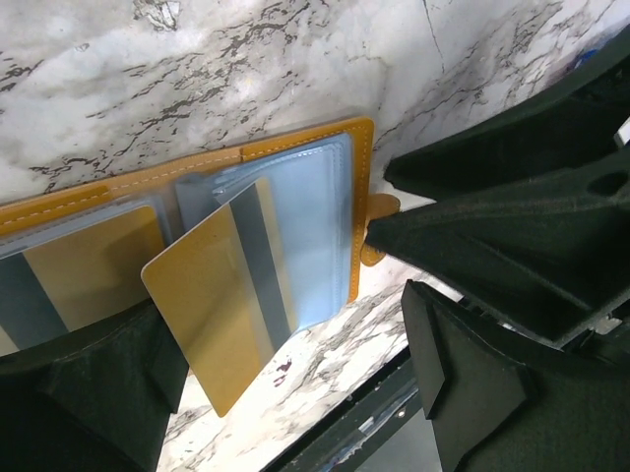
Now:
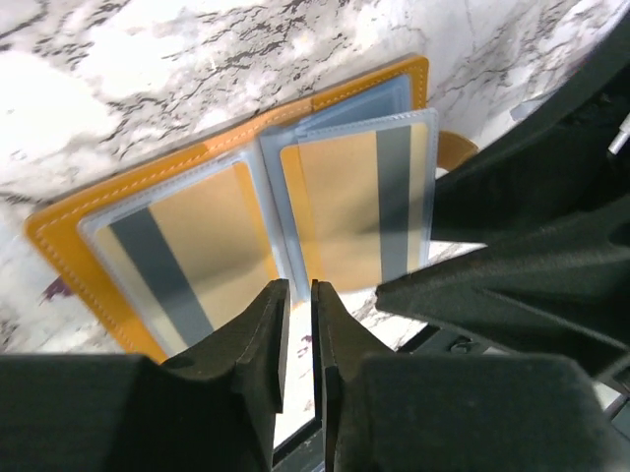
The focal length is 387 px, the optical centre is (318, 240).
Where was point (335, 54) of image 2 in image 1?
[286, 92]
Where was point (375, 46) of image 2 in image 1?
[331, 79]
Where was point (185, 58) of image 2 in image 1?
[114, 114]
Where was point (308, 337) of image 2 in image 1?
[284, 367]
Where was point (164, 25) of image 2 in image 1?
[86, 83]
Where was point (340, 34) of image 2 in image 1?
[289, 72]
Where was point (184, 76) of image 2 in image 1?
[115, 132]
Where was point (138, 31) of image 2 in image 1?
[55, 93]
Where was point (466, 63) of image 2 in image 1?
[435, 86]
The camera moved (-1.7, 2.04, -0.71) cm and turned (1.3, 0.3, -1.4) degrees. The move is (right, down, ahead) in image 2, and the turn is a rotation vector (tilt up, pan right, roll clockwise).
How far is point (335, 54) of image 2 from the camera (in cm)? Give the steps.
Same point in image 1: (286, 92)
Lens distortion: small
With the camera's turn undone = (286, 92) rotated by (-1.3, -0.3, 1.4) degrees = (288, 101)
Disparity in x = 288 - 335 = -47 px
Pixels from centre = 288 - 318 = -30 px
Depth = (focal length * move right - pixels from centre * move ahead) / disparity = (387 * (-1.7) - (-30) * (-0.71)) / (-47) = (-657.9 - 21.3) / (-47) = -679.2 / (-47) = 14.5 cm
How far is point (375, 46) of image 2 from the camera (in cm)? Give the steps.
Same point in image 1: (331, 79)
Lens distortion: small
With the camera's turn undone = (331, 79) rotated by (-1.3, -0.3, 1.4) degrees = (333, 90)
Disparity in y = 90 - 46 = 44 px
Pixels from centre = 90 - 240 = -150 px
Depth = (focal length * move down - pixels from centre * move ahead) / disparity = (387 * 2.04 - (-150) * (-0.71)) / 44 = (789.48 - 106.5) / 44 = 682.98 / 44 = 15.5 cm
